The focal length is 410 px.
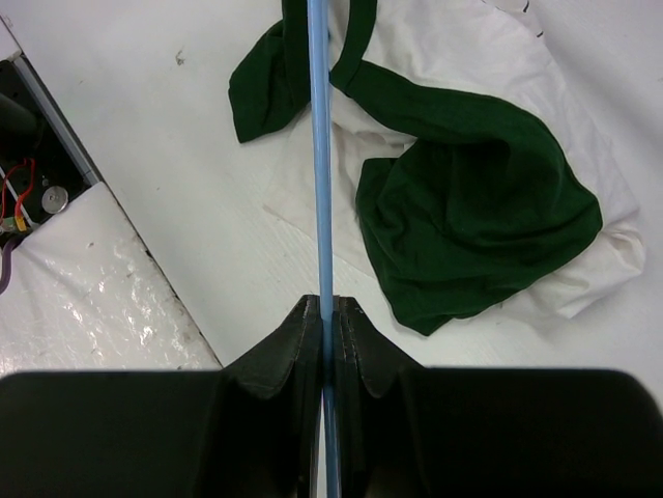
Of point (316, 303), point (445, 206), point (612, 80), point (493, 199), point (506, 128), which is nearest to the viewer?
point (316, 303)

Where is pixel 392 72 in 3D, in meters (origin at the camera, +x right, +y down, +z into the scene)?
(0.048, -0.130, 0.303)

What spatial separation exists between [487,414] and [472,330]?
344 mm

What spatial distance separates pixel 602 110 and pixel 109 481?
458mm

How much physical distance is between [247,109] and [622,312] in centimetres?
38.4

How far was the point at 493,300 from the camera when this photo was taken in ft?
1.060

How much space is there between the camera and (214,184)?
408 millimetres

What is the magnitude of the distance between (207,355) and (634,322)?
1.215 ft

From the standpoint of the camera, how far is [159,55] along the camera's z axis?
1.458ft

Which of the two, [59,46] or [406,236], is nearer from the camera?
[406,236]

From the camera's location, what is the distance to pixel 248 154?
0.409 metres

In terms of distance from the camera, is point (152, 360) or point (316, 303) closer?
point (316, 303)

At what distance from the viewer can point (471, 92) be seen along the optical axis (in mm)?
278

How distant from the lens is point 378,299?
367mm

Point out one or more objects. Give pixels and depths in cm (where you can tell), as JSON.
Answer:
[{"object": "light-blue hanger", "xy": [320, 156]}, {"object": "t-shirt", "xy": [477, 208], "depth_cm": 30.7}]

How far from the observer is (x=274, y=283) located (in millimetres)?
381

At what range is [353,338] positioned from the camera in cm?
9.8

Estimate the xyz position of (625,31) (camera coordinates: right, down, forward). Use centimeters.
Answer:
(28.2, -20.4, 38.3)
